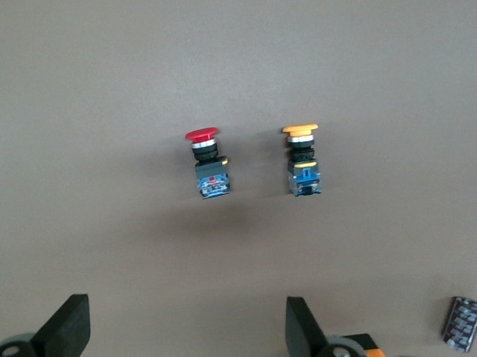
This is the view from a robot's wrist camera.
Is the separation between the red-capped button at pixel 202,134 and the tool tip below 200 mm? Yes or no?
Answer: no
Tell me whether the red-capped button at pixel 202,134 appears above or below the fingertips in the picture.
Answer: above
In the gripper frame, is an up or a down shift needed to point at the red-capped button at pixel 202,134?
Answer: up
